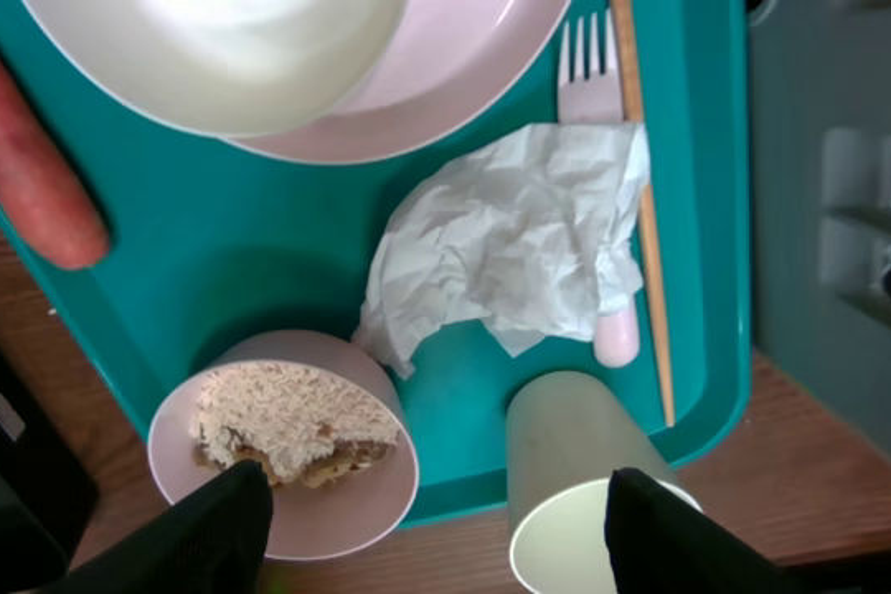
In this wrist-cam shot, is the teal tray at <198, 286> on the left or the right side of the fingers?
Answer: Left.
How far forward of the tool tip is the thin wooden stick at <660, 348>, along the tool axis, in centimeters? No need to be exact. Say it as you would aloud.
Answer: Sixteen centimetres.
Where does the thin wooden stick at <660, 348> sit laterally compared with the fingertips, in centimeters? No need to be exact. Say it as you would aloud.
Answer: Right by eleven centimetres.
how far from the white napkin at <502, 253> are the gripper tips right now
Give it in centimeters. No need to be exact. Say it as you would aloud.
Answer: Thirteen centimetres.
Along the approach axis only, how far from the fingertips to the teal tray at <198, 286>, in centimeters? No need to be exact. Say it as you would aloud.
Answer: Sixteen centimetres.
